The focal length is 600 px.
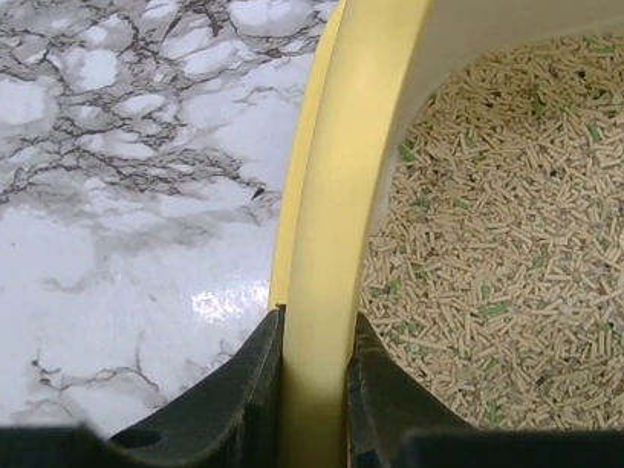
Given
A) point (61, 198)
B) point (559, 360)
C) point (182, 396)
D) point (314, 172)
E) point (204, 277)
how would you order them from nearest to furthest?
point (182, 396), point (314, 172), point (559, 360), point (204, 277), point (61, 198)

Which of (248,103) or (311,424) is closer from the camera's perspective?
(311,424)

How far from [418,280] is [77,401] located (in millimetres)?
170

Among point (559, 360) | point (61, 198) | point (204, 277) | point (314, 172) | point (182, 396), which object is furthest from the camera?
point (61, 198)

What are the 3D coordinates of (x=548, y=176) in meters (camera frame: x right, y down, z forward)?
(0.094, -0.023, 0.233)

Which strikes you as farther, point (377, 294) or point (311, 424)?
point (377, 294)

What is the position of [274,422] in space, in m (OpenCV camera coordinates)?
(-0.006, 0.032, 0.102)

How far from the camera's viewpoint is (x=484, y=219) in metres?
0.234

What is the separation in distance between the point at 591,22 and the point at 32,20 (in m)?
0.267

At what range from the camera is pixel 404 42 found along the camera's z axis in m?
0.112

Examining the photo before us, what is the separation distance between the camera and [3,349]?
29.3 cm

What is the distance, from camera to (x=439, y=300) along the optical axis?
0.228 meters

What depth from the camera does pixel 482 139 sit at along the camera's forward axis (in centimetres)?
23.4

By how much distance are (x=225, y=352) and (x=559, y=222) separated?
152 millimetres

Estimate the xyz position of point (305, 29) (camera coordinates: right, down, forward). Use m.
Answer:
(-0.003, -0.095, 0.282)

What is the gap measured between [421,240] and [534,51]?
0.286ft

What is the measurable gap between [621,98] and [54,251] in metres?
0.262

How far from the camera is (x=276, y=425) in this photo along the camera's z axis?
0.104 meters

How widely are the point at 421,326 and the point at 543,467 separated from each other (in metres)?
0.197

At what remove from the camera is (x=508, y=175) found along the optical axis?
0.768 feet

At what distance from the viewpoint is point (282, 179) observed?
27.4cm

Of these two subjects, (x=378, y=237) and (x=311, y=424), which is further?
(x=378, y=237)

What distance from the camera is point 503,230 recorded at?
0.764ft
